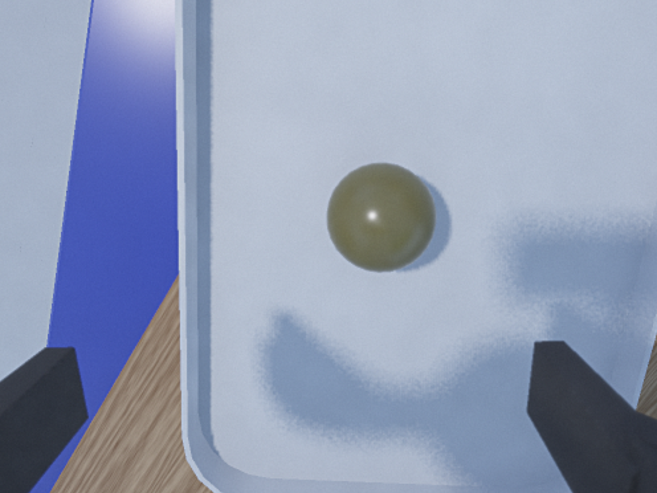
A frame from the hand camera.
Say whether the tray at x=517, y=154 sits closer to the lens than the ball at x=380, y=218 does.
no
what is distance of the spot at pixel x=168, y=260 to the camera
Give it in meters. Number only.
0.220
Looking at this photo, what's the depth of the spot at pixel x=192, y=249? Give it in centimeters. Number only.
20.5
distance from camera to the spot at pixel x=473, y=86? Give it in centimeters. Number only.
19.1
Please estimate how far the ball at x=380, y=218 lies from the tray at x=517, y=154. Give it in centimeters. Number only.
7.7
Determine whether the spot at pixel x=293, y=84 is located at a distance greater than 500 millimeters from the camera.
no
